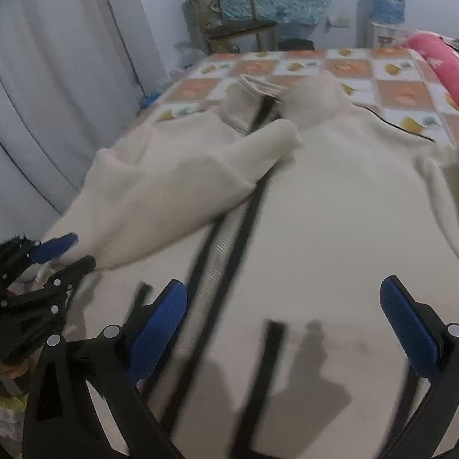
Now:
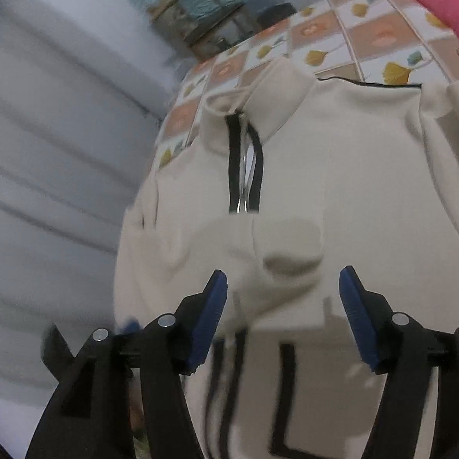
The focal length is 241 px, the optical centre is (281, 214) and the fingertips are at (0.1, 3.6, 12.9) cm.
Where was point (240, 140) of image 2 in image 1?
[263, 123]
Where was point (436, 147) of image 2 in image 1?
[438, 185]
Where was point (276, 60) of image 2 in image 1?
[318, 75]
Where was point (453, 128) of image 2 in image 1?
[453, 177]
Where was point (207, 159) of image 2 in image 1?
[219, 128]
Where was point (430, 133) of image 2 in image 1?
[434, 175]
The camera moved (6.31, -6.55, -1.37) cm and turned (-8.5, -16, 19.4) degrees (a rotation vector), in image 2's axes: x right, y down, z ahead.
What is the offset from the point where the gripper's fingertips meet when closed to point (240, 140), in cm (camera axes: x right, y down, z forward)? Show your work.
Match in image 1: (263, 123)
Lens distortion: small
Without the rotation = (263, 123) rotated by (8.5, 16, -19.4) degrees = (293, 80)
Disparity in y = 80 − 140 = -60 px
Pixels from centre = 80 − 214 = -134 px
Depth = (focal length × move down − pixels from centre × move ahead) / disparity = (241 × (-6.55) − (-134) × (-1.37)) / (-60) = (-1578.55 − 183.58) / (-60) = -1762.13 / (-60) = 29.4 cm
Right of the camera ≈ -5.3 cm
Down from the camera ≈ -9.5 cm
Offset = (right, down, depth) − fingertips = (-5.3, -9.5, 29.4) − (0.1, 3.6, 12.9) = (-5.4, -13.1, 16.5) cm
Would closing now pinch that exact spot? no
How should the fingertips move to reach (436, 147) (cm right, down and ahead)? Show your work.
Match in image 1: (438, 185)
Lens distortion: too large to triangulate
Depth by eye ≈ 16.8 cm
Right of the camera ≈ 13.1 cm
Down from the camera ≈ -5.7 cm
Offset = (right, down, depth) − fingertips = (13.1, -5.7, 16.8) − (0.1, 3.6, 12.9) = (13.0, -9.3, 3.9) cm
Would closing now pinch that exact spot? no
